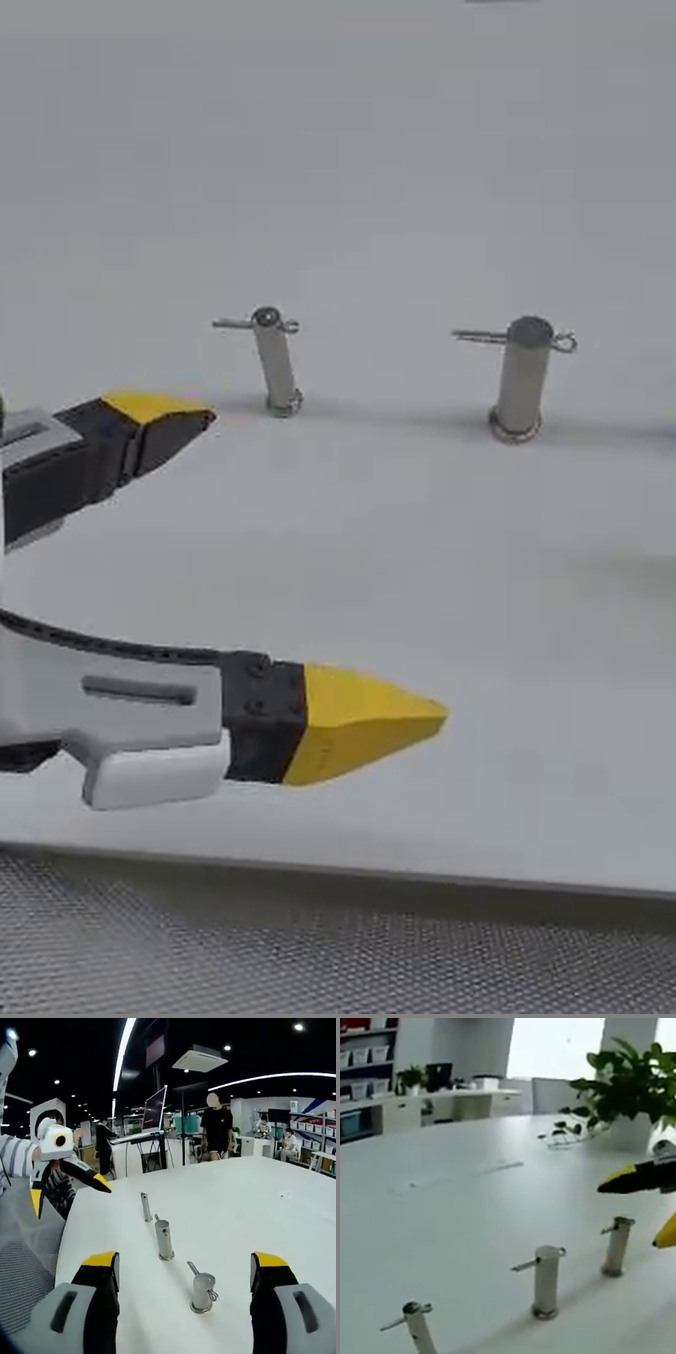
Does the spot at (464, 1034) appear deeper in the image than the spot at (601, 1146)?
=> Yes.
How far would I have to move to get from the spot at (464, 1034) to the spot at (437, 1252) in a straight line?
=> 588.3 cm.
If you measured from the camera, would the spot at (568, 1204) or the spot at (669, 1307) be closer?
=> The spot at (669, 1307).
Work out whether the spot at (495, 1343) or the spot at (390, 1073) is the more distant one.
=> The spot at (390, 1073).
